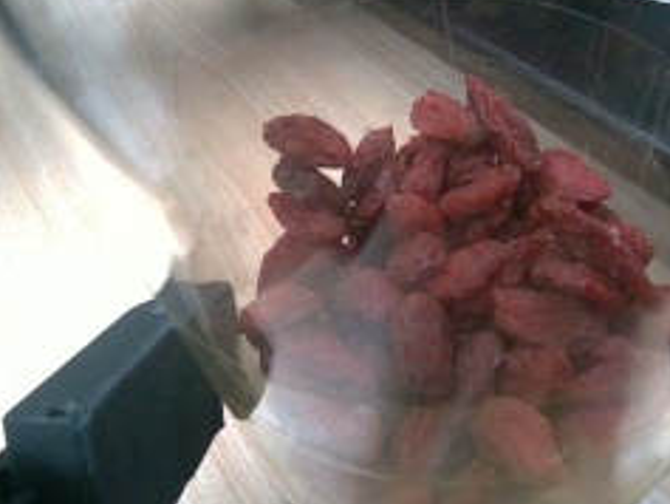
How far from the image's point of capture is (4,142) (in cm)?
19.9

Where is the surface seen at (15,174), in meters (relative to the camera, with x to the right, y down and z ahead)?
(-0.090, -0.022, 0.188)

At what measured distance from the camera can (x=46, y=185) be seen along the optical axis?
0.182 m

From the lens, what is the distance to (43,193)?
0.180m

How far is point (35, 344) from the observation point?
14.6cm

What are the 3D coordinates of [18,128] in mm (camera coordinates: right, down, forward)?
(-96, -37, 203)

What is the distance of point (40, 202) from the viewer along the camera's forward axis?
0.584 feet

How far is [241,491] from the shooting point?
114mm

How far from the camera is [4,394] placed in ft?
0.453

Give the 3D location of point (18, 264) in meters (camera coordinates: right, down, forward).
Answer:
(-0.078, 0.003, 0.163)

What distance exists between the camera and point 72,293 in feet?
0.506

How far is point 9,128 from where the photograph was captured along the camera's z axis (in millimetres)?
204
